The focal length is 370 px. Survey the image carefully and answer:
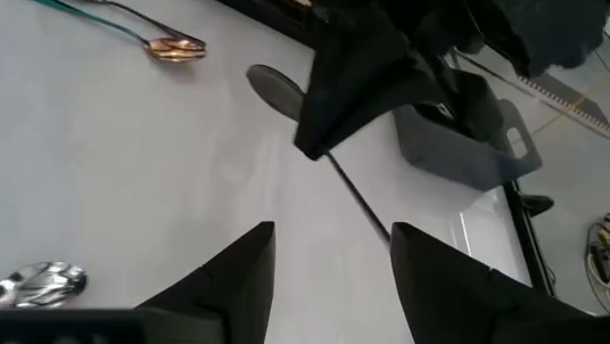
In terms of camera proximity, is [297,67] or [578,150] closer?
[297,67]

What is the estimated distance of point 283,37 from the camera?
1.789 ft

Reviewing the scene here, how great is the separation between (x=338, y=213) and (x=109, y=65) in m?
0.283

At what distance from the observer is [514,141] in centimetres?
57.5

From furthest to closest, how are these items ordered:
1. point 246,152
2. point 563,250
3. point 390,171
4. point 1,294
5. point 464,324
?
point 563,250
point 390,171
point 246,152
point 1,294
point 464,324

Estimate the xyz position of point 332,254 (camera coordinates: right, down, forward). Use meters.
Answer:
(0.028, 0.084, 0.374)

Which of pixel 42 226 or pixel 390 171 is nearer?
pixel 42 226

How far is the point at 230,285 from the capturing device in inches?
2.63

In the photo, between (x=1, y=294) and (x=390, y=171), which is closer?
(x=1, y=294)

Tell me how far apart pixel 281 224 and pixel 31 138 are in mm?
225

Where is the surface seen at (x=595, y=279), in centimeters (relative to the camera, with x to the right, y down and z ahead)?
(166.2, 61.6, 209.8)

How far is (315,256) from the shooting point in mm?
363

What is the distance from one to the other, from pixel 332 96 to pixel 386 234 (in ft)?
0.893

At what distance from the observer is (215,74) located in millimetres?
433

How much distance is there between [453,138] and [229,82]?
289 millimetres

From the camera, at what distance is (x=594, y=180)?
2.838 metres

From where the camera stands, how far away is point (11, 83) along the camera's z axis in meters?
0.308

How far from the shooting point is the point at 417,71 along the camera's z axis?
19.3 centimetres

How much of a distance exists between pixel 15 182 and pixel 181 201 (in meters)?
0.122

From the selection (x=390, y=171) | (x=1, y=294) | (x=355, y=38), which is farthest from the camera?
(x=390, y=171)

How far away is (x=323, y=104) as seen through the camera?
0.633 ft

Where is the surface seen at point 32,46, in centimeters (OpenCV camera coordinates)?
(-25.4, -11.7, 33.6)

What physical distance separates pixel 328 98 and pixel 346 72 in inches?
0.63
